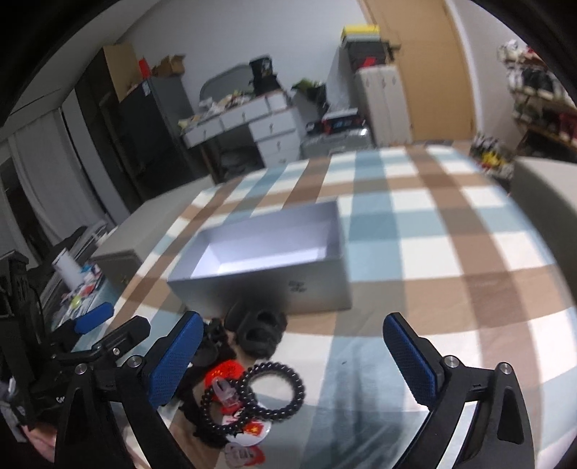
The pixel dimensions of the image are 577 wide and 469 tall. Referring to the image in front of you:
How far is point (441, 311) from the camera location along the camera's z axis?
0.516 ft

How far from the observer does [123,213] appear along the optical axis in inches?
89.92

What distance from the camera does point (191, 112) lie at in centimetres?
177.8

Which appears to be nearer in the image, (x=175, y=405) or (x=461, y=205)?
(x=175, y=405)

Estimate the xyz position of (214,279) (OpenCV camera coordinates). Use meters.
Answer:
(-0.072, 0.026, 0.189)

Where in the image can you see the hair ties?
(269, 388)

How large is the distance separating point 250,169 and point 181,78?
1.350 metres

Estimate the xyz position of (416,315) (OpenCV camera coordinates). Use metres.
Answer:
(0.105, 0.056, 0.165)

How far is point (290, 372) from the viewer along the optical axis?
156 millimetres

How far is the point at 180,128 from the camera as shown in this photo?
163.3cm

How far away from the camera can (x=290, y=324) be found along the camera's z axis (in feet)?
0.663

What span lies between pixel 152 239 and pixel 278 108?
56.06 inches

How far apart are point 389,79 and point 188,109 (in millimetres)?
1855

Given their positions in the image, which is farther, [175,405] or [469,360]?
[175,405]

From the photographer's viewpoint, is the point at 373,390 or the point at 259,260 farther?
the point at 259,260

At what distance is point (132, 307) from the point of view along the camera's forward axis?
30.2 cm

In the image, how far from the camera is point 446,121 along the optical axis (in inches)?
58.79

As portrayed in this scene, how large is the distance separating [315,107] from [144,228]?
1.765 metres
